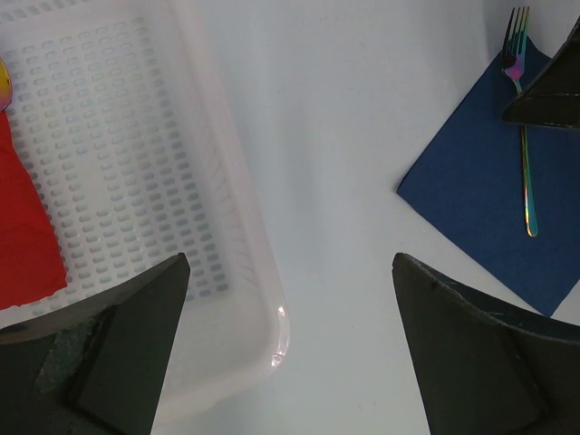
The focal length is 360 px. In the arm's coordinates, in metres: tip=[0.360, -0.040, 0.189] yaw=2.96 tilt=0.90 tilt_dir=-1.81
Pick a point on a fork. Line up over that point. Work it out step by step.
Fork: at (517, 33)
Going straight down, the gripper lands at: (278, 241)
Offset right in the picture ≈ 0.234 m
Offset up in the picture ≈ 0.200 m
Picture right, in the arm's axes = (cos(yaw), sin(yaw)) = (cos(2.96), sin(2.96)) = (-0.984, 0.181)
Picture up, in the arm's axes = (-sin(yaw), cos(yaw)) = (-0.181, -0.984)
Move = offset right · picture right + offset up · picture up = 0.234 · (-0.984, 0.181) + 0.200 · (-0.181, -0.984) = (-0.266, -0.154) m
New position = tip + move = (0.360, -0.040) + (-0.266, -0.154) = (0.094, -0.194) m
Distance to move = √((-0.266)² + (-0.154)²) = 0.307 m
Lined up to begin with (within 0.02 m)? 0.307 ≥ 0.02, so no
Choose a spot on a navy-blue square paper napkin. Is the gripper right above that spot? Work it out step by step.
Navy-blue square paper napkin: at (464, 185)
Going straight down, the gripper lands at: (278, 241)
Offset right in the picture ≈ 0.181 m
Offset up in the picture ≈ 0.054 m
Picture right, in the arm's axes = (cos(yaw), sin(yaw)) = (cos(2.96), sin(2.96)) = (-0.984, 0.181)
Picture up, in the arm's axes = (-sin(yaw), cos(yaw)) = (-0.181, -0.984)
Move = offset right · picture right + offset up · picture up = 0.181 · (-0.984, 0.181) + 0.054 · (-0.181, -0.984) = (-0.188, -0.020) m
New position = tip + move = (0.360, -0.040) + (-0.188, -0.020) = (0.172, -0.060) m
Distance to move = √((-0.188)² + (-0.020)²) = 0.189 m
Lined up (within 0.02 m)? 0.189 ≥ 0.02, so no
